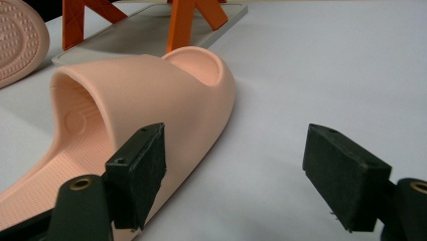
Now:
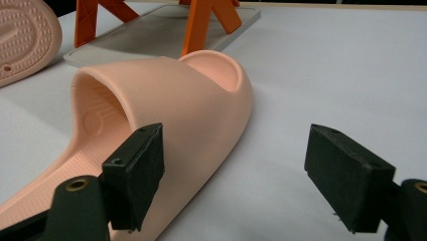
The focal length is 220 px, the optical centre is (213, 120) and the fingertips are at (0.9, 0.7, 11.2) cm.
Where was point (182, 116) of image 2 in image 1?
[158, 111]
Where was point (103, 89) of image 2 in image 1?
[82, 89]
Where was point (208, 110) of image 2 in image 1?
[187, 105]
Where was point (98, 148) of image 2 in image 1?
[81, 147]
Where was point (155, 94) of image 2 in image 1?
[130, 91]
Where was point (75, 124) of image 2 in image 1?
[56, 124]
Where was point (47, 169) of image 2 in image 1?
[31, 169]
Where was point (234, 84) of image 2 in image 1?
[214, 79]
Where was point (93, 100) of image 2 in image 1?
[74, 100]
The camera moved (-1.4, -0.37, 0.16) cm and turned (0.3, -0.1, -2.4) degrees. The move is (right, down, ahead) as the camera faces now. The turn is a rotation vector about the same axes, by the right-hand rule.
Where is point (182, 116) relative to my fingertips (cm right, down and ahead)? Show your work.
Same point in image 1: (158, 111)
Lens distortion: small
Without the rotation = (158, 111) rotated by (-0.3, 0.1, 2.4) degrees = (159, 110)
Shift in x = 159 - 182 = -23 px
Pixels from centre = 159 - 213 = -54 px
Depth = (focal length * move right - pixels from centre * move ahead) / shift = (220 * (-1.4) - (-54) * 0.16) / (-23) = (-308 - (-8.64)) / (-23) = -299.36 / (-23) = 13.0 cm
Right of the camera = (x - centre x) * depth / focal length = (182 - 213) * 13.0 / 220 = -1.8 cm
Down from the camera = (y - centre y) * depth / focal length = (116 - 120) * 13.0 / 220 = -0.2 cm
Offset = (right, down, depth) - fingertips = (-1.8, -0.2, 13.0) - (0.9, 0.7, 11.2) = (-2.7, -0.9, 1.8) cm
Between the fingers? no
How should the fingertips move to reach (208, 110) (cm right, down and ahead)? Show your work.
Same point in image 1: (187, 105)
Lens distortion: small
Without the rotation = (187, 105) rotated by (-0.3, 0.1, 2.4) degrees = (188, 105)
Shift in x = 188 - 208 = -20 px
Pixels from centre = 188 - 213 = -25 px
Depth = (focal length * move right - pixels from centre * move ahead) / shift = (220 * (-1.4) - (-25) * 0.16) / (-20) = (-308 - (-4)) / (-20) = -304 / (-20) = 15.2 cm
Right of the camera = (x - centre x) * depth / focal length = (208 - 213) * 15.2 / 220 = -0.3 cm
Down from the camera = (y - centre y) * depth / focal length = (110 - 120) * 15.2 / 220 = -0.7 cm
Offset = (right, down, depth) - fingertips = (-0.3, -0.7, 15.2) - (0.9, 0.7, 11.2) = (-1.2, -1.4, 4.0) cm
Between the fingers? no
